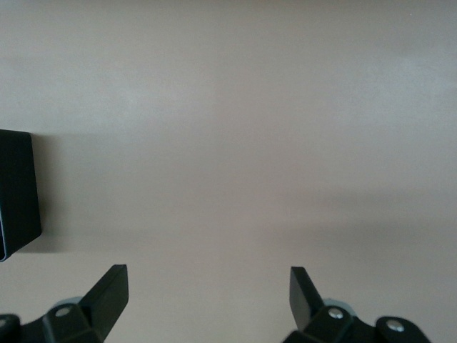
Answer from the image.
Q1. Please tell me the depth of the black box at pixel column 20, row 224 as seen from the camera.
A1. 51.5 centimetres

